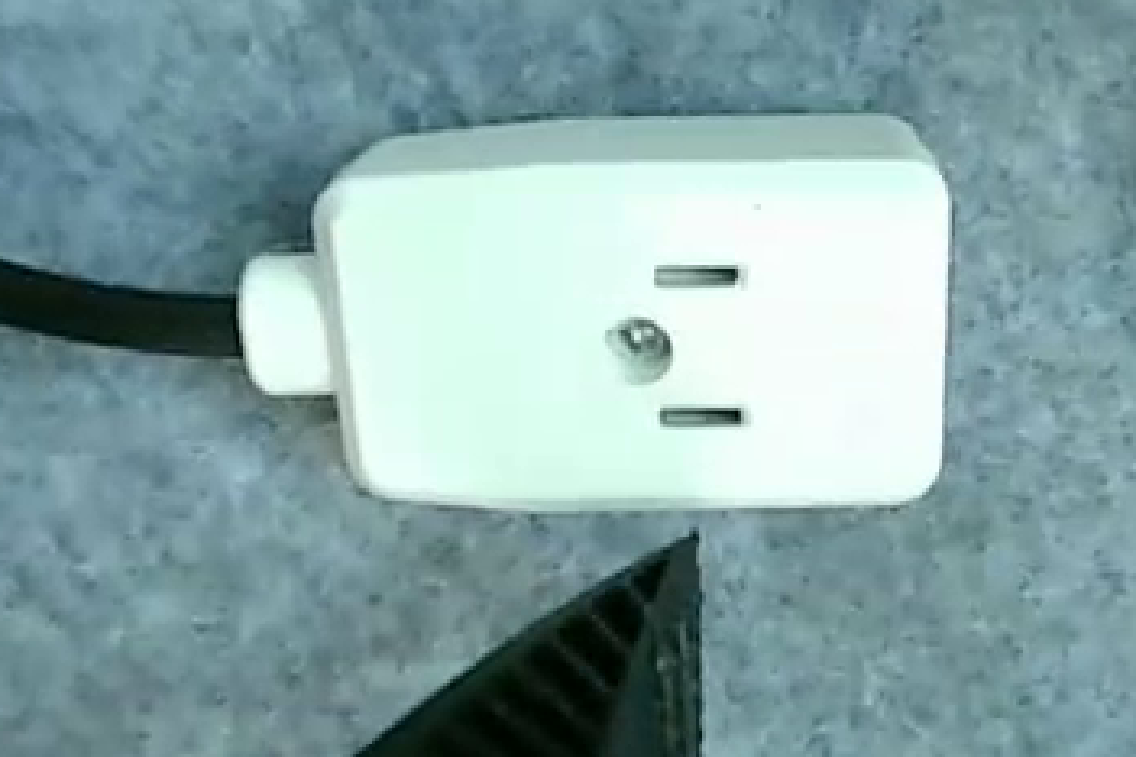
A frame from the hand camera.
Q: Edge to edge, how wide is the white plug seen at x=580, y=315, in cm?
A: 3.2 cm.
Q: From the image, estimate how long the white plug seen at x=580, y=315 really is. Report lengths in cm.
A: 5.7 cm.
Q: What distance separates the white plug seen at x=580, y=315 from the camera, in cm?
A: 11.5 cm.
